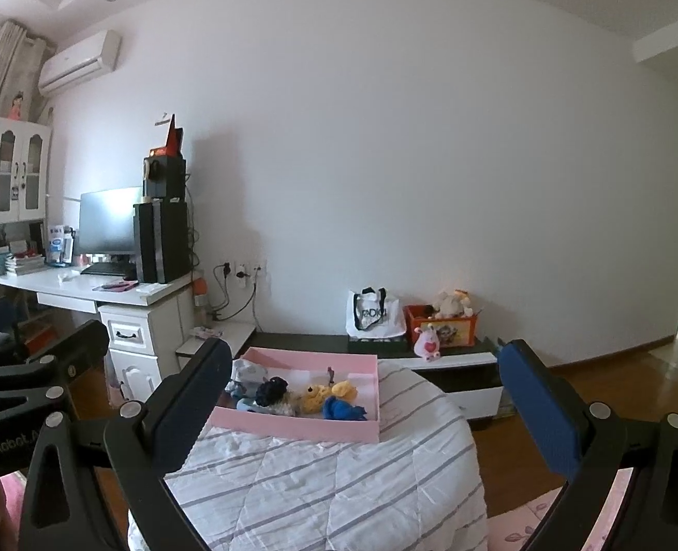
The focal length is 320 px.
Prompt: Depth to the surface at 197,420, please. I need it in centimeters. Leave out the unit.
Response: 8.5

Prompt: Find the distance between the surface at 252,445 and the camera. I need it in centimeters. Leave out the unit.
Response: 46.8

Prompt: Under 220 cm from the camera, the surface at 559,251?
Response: Yes

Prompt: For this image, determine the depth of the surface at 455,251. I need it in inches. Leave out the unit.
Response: 66.5

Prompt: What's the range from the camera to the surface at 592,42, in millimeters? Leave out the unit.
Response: 1294

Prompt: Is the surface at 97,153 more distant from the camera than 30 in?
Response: Yes

